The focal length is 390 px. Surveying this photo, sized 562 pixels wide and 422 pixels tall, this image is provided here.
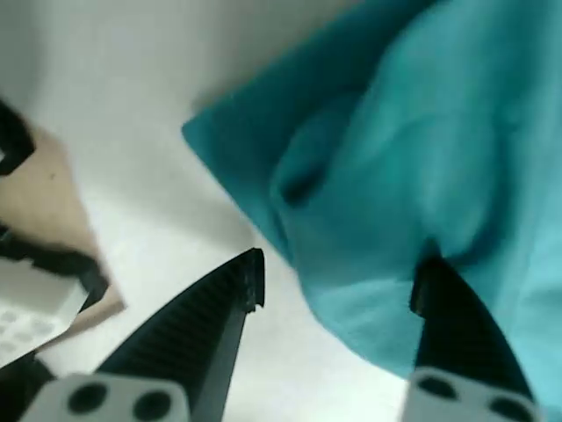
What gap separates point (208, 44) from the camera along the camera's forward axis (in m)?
0.088

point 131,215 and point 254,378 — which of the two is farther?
point 254,378

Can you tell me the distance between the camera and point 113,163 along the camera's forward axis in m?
0.108

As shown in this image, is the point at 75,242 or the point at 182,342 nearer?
the point at 182,342

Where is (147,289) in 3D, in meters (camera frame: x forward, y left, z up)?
(0.141, 0.050, -0.028)

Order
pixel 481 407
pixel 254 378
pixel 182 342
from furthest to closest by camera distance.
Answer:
pixel 254 378 > pixel 182 342 > pixel 481 407

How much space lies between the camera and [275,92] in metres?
0.097

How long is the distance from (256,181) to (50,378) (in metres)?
0.145

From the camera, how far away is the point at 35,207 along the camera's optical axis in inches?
4.77

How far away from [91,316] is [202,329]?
78 millimetres

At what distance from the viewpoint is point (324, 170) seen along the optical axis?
0.112 meters

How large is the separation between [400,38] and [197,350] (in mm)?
84

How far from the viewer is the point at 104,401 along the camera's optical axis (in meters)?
0.071

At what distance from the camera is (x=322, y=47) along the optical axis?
9.0cm

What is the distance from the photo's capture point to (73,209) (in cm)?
12.1

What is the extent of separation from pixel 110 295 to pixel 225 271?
0.053 m

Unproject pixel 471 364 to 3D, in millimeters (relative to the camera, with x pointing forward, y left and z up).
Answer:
(84, -38, -32)

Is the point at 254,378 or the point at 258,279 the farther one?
the point at 254,378

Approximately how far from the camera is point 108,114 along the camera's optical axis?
0.100 metres

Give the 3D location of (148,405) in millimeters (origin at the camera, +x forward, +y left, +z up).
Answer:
(71, 25, -35)

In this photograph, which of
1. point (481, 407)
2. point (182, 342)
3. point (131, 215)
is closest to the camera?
point (481, 407)

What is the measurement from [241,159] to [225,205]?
1.6cm
